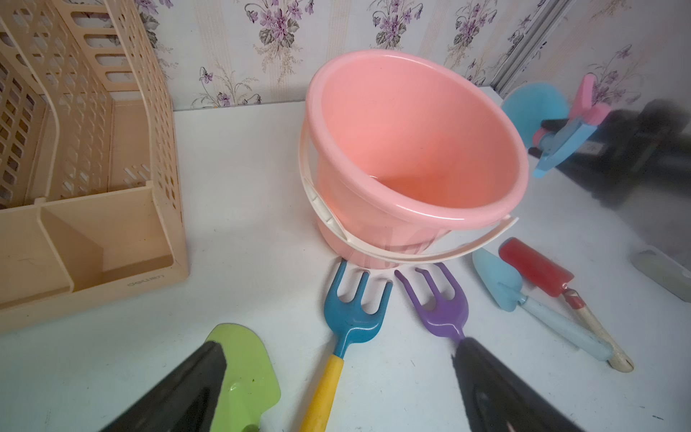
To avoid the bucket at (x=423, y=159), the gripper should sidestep left.
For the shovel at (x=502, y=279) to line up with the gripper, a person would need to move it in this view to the left.
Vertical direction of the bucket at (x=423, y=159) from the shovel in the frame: up
